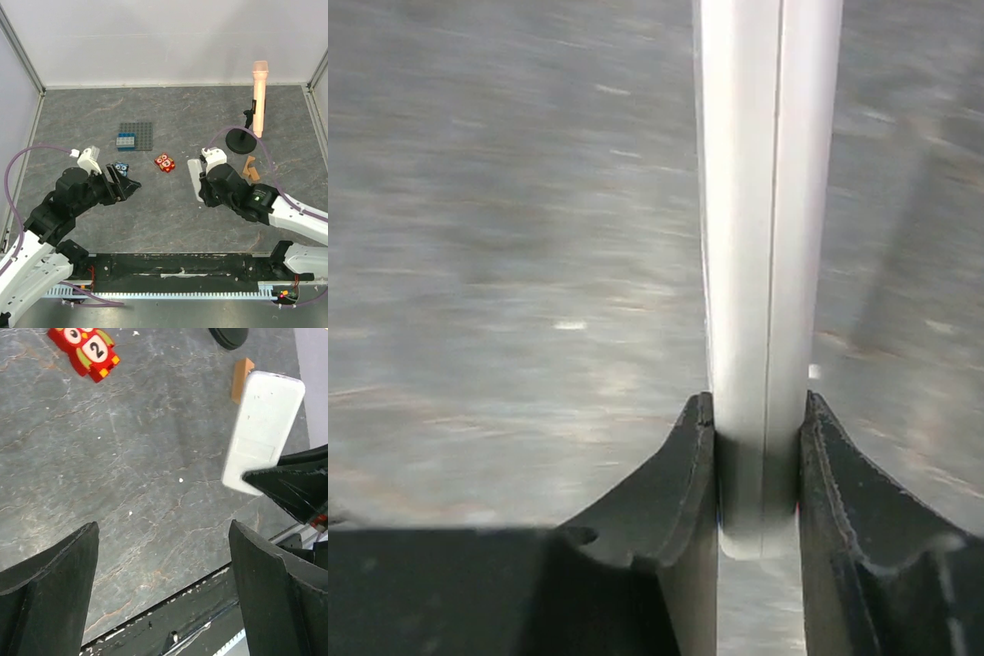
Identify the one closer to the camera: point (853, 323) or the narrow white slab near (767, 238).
The narrow white slab near (767, 238), I think.
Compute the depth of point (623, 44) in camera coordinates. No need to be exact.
27 cm.
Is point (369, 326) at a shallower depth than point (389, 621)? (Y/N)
N
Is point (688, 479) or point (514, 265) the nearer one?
Point (688, 479).
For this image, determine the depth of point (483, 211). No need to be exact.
About 29 cm.
